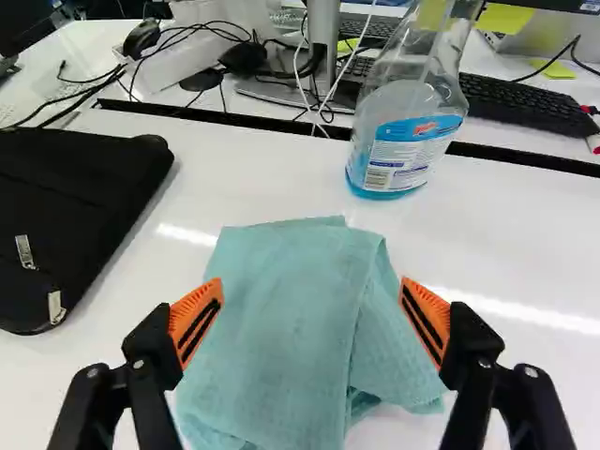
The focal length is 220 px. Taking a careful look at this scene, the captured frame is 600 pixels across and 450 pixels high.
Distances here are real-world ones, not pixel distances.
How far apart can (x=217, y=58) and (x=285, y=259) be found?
1.511 feet

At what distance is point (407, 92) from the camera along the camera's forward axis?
0.650 feet

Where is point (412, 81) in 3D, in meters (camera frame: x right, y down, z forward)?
(0.090, -0.132, 0.192)

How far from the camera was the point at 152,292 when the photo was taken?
0.25 m

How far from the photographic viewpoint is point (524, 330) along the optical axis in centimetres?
22.3

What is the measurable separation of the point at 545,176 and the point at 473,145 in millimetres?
109

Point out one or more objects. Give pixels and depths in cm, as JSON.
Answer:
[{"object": "zipped black case", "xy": [76, 206], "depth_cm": 24.9}, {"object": "keyboard", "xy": [516, 103], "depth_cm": 36.4}]

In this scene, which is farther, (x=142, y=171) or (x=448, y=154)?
(x=448, y=154)

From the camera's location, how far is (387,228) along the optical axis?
0.29 meters

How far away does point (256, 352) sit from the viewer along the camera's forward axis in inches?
7.65

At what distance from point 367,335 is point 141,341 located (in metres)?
0.16

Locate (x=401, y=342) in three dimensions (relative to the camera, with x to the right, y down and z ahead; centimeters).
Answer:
(8.0, 9.3, 19.0)

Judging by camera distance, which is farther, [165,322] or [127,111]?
[127,111]

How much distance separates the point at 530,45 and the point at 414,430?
77.4 cm

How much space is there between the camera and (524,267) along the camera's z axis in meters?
0.26

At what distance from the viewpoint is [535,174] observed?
328 mm

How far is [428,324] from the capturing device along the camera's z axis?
0.14 metres

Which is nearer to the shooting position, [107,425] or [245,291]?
[107,425]
